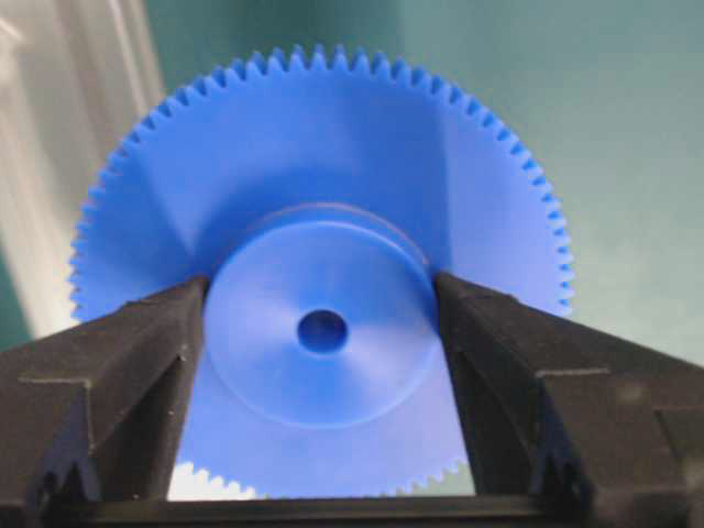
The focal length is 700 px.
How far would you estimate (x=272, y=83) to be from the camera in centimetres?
15.4

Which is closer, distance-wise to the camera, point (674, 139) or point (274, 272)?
point (274, 272)

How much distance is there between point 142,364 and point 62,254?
139mm

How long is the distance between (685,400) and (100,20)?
0.206 meters

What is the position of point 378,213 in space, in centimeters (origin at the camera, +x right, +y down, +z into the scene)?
(0.9, -1.1, 16.6)

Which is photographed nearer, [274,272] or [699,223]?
[274,272]

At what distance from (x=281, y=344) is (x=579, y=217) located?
151 millimetres

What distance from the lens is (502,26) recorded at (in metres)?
0.235

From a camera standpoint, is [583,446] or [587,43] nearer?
[583,446]

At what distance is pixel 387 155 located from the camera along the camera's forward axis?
16.1 centimetres

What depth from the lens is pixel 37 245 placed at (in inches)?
9.64

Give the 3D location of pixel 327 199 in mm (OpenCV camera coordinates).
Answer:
(-3, -14, 165)

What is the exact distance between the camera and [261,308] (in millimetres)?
162

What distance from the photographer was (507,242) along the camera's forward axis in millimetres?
169

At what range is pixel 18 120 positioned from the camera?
0.763 ft

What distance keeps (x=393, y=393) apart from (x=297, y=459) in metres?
0.034

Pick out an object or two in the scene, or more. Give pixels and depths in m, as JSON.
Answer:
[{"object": "gear", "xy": [319, 166], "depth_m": 0.162}]

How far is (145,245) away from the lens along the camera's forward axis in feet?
0.553
